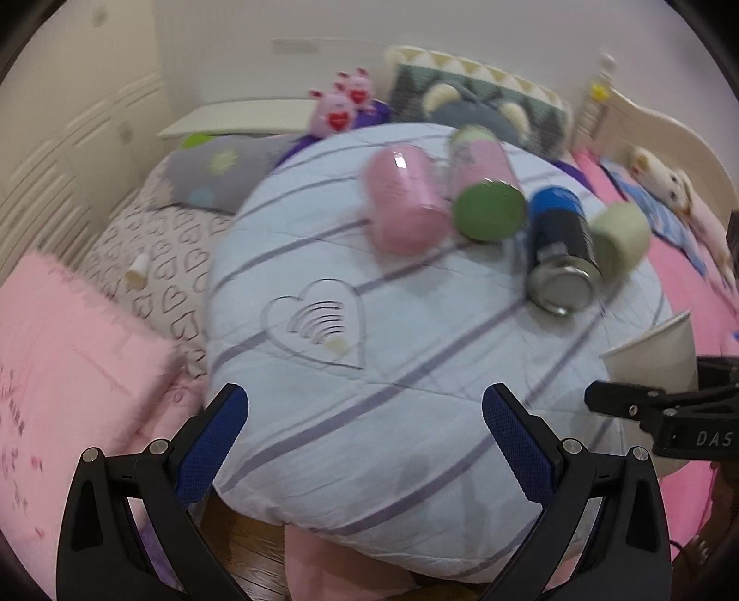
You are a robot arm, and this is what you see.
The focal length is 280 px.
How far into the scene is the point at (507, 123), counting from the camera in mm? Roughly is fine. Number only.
686
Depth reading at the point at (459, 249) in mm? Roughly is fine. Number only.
225
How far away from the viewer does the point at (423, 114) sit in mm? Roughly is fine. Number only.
762
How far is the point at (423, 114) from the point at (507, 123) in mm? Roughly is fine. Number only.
275
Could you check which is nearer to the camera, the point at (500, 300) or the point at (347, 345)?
point at (347, 345)
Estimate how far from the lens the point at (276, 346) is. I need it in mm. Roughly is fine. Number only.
166
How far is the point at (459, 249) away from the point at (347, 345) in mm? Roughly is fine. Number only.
126
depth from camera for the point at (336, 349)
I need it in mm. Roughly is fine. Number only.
168
